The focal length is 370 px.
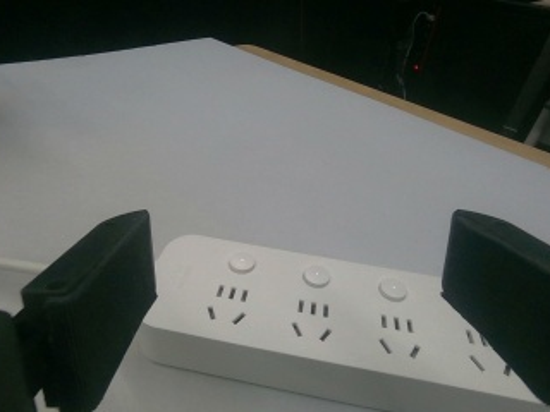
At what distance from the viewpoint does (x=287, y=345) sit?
0.171 metres

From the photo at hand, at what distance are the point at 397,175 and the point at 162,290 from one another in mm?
269

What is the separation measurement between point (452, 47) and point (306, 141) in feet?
5.797

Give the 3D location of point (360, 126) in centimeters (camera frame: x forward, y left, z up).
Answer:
(46.6, -10.4, 9.9)

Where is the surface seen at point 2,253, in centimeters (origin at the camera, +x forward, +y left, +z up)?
(23.3, 17.7, -3.1)

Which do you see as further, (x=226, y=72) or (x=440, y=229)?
(x=226, y=72)

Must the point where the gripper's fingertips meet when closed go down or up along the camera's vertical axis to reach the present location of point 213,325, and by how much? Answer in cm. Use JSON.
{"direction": "down", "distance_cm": 5.0}

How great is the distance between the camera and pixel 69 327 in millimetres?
59

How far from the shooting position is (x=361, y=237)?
0.291 metres

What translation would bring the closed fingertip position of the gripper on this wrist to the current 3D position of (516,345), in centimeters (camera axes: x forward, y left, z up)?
(-3.4, -4.6, -2.3)

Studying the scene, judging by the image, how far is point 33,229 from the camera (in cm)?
25.4

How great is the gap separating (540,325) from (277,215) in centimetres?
23.3

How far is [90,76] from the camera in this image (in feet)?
1.659

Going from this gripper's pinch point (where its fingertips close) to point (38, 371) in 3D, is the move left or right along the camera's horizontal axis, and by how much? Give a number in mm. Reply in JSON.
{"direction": "left", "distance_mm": 42}

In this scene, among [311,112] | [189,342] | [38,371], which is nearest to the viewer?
[38,371]

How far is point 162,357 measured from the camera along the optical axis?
183mm

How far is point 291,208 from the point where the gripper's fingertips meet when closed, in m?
0.198

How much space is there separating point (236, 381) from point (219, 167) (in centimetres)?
21.0

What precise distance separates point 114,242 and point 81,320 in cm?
2.0

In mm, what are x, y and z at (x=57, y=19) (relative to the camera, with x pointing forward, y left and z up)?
(658, 396, 340)

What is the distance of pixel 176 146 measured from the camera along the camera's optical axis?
0.374 m

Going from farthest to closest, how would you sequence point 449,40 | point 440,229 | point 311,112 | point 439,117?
point 449,40, point 439,117, point 311,112, point 440,229

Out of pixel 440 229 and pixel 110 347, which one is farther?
pixel 440 229

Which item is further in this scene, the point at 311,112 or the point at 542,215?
the point at 311,112

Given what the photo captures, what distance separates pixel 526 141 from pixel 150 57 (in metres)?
1.588

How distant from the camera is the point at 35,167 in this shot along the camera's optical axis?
31.5cm

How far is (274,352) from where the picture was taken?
0.168 m
